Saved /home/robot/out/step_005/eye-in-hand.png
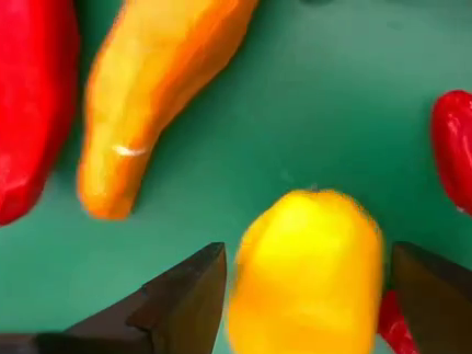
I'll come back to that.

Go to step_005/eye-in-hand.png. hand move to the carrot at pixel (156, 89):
0.050 m left; 0.049 m up; 0.022 m forward
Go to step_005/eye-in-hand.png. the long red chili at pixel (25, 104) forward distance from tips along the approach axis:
0.035 m
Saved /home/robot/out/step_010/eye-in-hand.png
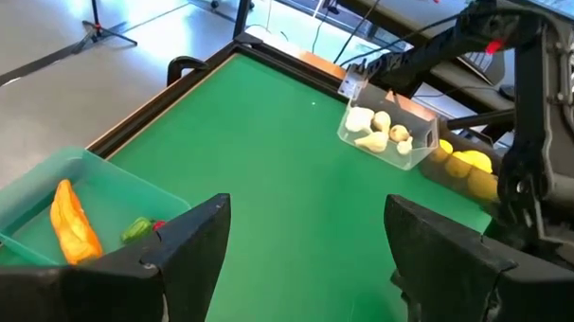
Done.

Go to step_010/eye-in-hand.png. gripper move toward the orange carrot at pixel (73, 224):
0.256 m left; 0.145 m down; 0.211 m forward
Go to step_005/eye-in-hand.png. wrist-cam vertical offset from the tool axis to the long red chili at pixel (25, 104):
0.043 m up
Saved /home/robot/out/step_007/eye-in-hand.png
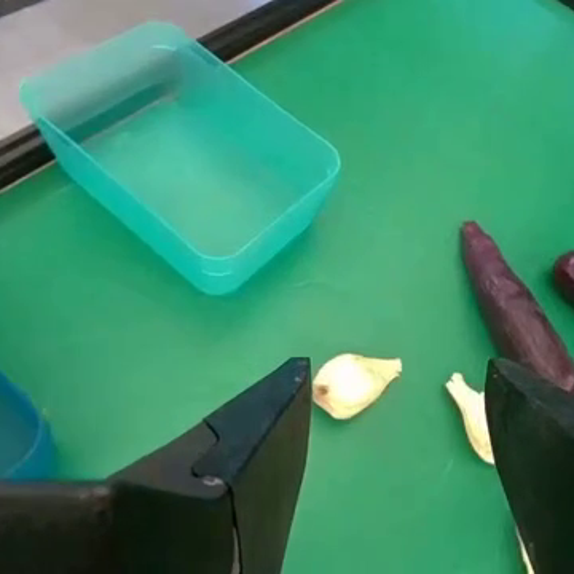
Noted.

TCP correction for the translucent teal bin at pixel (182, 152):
0.135 m left; 0.021 m up
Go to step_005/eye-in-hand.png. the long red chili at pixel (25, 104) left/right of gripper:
left
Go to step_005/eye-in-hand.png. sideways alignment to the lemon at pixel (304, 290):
0.004 m left
